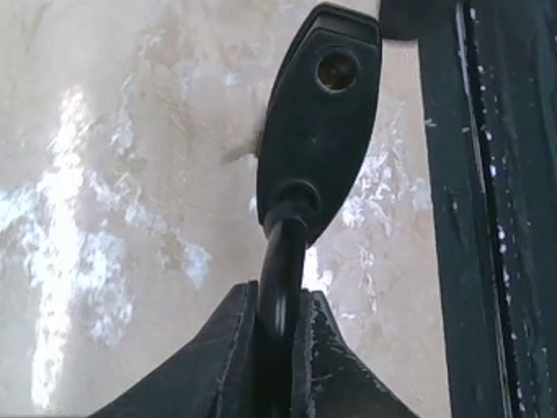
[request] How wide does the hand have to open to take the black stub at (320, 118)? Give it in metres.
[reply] 0.025 m
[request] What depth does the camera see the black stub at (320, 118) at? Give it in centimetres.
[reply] 15.2 cm
